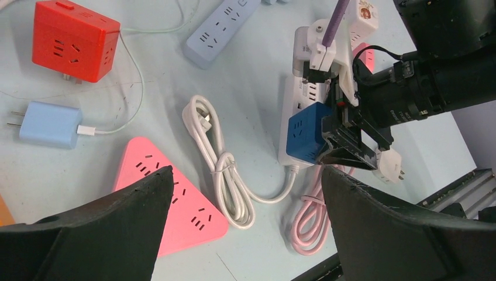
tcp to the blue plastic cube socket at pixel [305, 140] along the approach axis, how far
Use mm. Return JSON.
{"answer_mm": 122}
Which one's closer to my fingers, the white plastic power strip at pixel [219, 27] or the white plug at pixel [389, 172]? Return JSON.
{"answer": "white plastic power strip"}
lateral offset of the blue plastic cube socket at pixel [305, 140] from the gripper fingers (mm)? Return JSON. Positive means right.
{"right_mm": 72}
